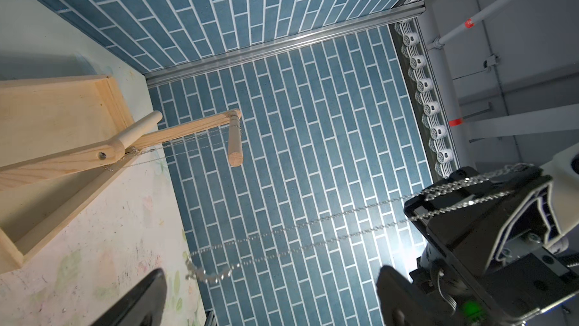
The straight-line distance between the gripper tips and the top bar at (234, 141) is 20.1 cm.
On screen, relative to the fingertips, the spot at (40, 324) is lower.
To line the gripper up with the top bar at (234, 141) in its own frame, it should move 4.9 cm to the left and 3.3 cm down.
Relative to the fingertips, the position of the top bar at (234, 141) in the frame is higher.
